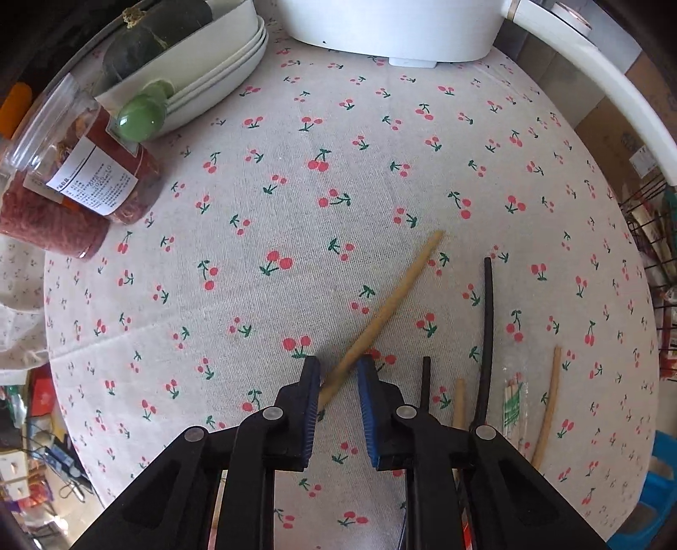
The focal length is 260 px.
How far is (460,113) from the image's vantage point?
0.130m

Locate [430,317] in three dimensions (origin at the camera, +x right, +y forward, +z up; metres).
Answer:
(0.042, 0.116, -0.009)

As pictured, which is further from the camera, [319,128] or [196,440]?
[319,128]

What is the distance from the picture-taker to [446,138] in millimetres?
127

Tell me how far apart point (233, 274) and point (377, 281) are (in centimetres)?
7.0

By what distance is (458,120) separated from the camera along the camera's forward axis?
0.129 metres

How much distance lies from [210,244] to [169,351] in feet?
0.205

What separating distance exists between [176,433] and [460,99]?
0.284 m

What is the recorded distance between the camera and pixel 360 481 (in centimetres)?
10.6

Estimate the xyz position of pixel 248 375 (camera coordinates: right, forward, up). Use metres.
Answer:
(-0.044, 0.115, -0.037)

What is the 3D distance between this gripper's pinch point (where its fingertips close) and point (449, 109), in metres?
0.179

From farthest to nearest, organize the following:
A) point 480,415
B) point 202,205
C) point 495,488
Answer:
1. point 202,205
2. point 480,415
3. point 495,488

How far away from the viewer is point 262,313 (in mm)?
119

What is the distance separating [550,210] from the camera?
0.394ft

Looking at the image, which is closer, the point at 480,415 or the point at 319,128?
the point at 480,415

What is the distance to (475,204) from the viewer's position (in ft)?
0.400

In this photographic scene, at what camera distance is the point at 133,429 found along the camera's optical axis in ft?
0.366

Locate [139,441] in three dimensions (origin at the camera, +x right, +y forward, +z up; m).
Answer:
(-0.129, 0.111, -0.092)

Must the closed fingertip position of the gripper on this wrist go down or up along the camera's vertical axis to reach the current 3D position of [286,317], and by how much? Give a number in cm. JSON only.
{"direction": "up", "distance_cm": 2.8}

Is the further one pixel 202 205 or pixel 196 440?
pixel 202 205

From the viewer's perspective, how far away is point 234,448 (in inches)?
2.37

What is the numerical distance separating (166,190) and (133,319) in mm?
83

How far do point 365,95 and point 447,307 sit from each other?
5.60 inches

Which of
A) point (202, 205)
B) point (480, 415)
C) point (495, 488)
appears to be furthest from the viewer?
point (202, 205)

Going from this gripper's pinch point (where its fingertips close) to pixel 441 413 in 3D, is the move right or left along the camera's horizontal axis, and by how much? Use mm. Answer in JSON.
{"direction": "right", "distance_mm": 47}

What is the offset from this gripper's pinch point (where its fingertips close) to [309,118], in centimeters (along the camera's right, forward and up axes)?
(-2.0, 0.2, 14.6)

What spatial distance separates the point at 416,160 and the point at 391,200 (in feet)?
0.104
